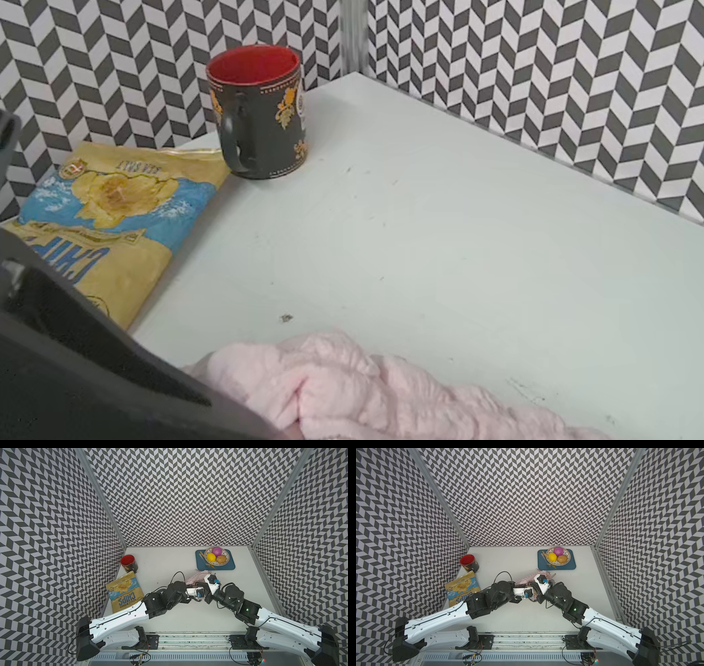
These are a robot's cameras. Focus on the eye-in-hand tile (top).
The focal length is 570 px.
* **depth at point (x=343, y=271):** 510 millimeters.
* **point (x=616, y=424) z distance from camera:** 404 millimeters.
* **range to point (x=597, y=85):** 594 millimeters.
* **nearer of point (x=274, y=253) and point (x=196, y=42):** Point (x=274, y=253).
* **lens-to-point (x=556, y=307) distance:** 485 millimeters.
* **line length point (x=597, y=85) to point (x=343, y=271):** 318 millimeters.
